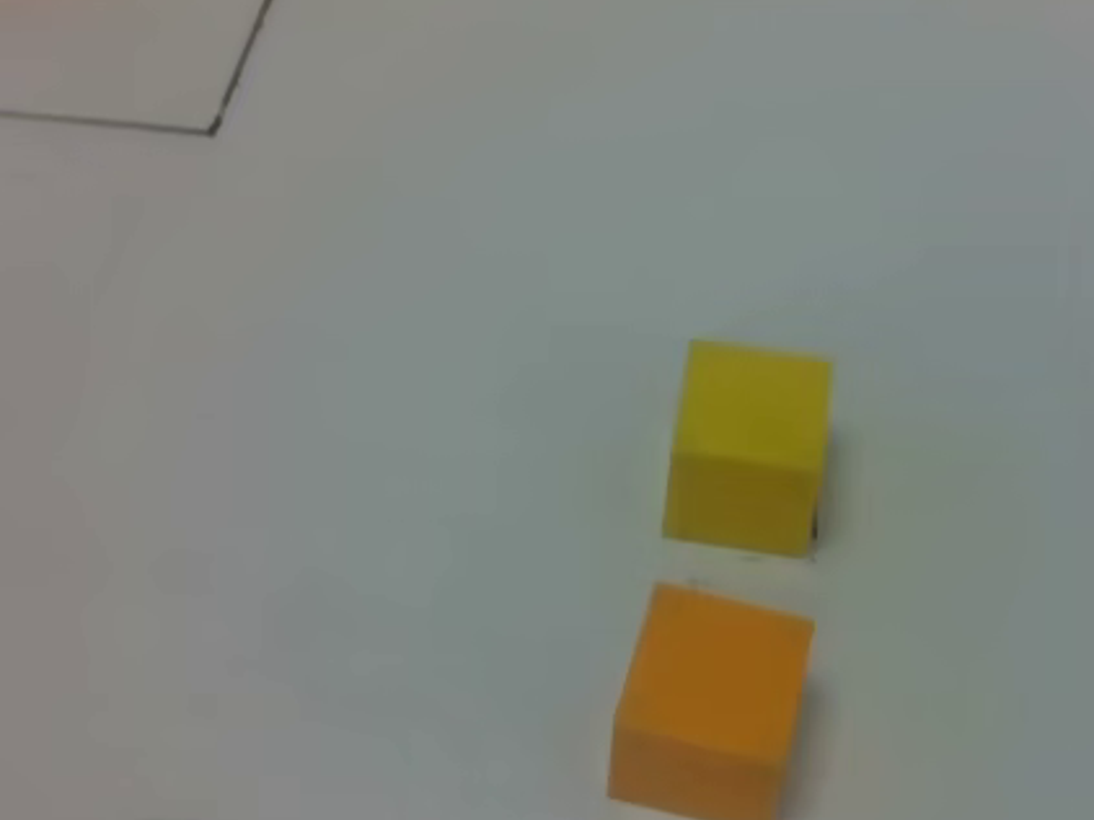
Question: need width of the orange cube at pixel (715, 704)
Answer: 4.1 cm

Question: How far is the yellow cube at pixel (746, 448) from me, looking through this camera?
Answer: 41.0 cm

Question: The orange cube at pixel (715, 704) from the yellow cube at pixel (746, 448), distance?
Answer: 7.5 cm

